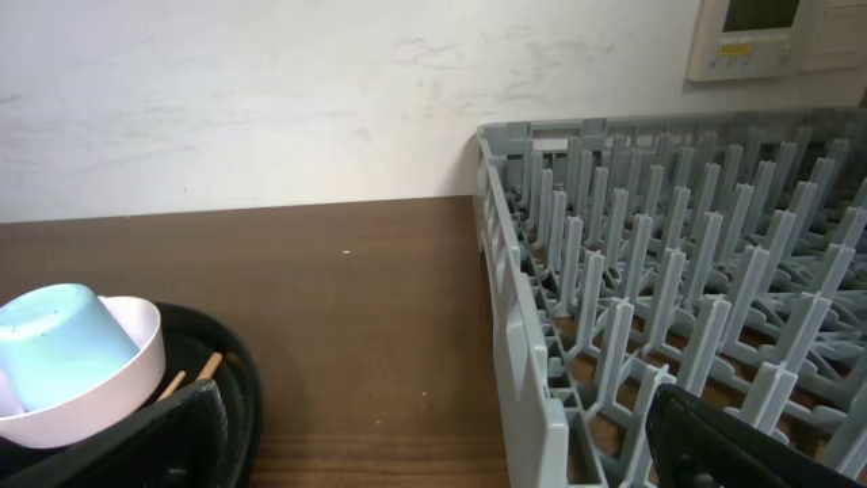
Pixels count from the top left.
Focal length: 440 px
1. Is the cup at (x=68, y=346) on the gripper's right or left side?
Left for the cup at (x=68, y=346).
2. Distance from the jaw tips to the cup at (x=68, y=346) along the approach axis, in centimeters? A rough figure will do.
16 cm or so.
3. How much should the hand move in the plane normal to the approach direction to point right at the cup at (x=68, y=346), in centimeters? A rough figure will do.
Shift 24 cm left and 11 cm down.
